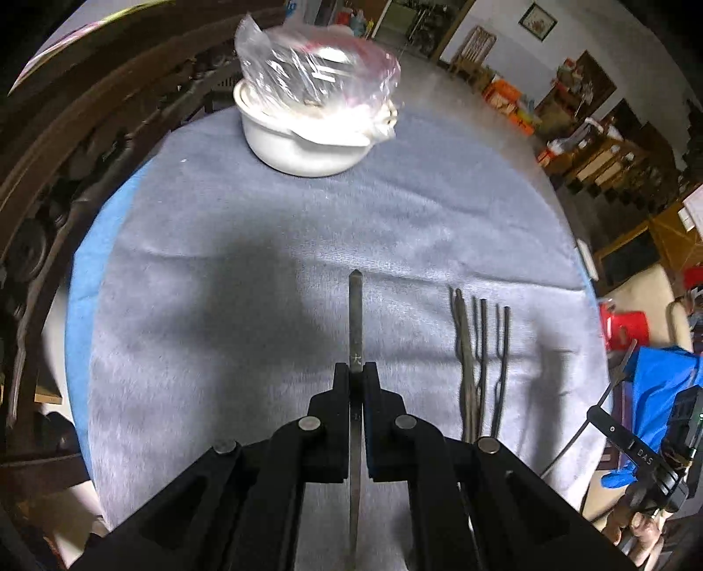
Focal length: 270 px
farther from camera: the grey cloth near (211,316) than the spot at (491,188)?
No.
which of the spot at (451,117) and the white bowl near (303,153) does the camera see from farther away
The spot at (451,117) is further away.
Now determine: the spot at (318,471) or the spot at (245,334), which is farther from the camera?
My answer is the spot at (245,334).
